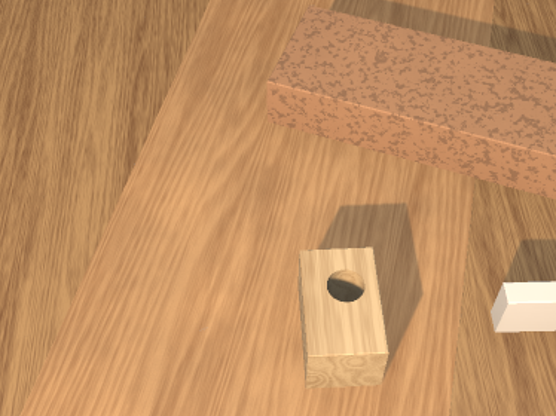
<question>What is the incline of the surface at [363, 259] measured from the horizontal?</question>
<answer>0 degrees</answer>
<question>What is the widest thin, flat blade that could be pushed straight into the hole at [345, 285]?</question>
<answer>2.1 cm</answer>
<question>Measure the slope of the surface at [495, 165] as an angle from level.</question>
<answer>90 degrees</answer>
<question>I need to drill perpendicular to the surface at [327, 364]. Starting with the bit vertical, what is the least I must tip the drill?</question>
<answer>90 degrees</answer>
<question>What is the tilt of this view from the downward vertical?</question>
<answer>38 degrees</answer>
